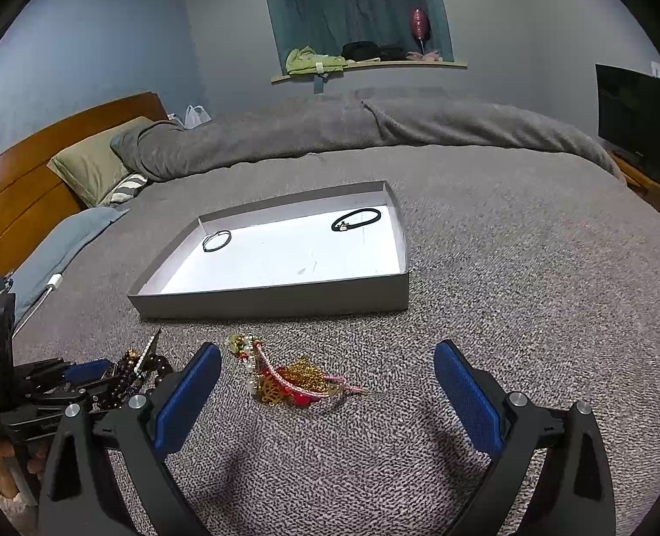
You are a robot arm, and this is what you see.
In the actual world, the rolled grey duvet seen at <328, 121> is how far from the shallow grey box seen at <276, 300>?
Looks like 62.3 centimetres.
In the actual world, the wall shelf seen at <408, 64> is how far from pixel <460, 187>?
Looks like 197.7 centimetres.
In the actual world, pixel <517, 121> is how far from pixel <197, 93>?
Looks like 234.3 centimetres.
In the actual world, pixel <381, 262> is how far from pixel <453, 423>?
Looks like 16.1 centimetres.
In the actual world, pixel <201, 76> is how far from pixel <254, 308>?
Looks like 257.5 centimetres.
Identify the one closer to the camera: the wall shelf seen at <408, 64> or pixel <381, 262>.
It looks like pixel <381, 262> is nearer.
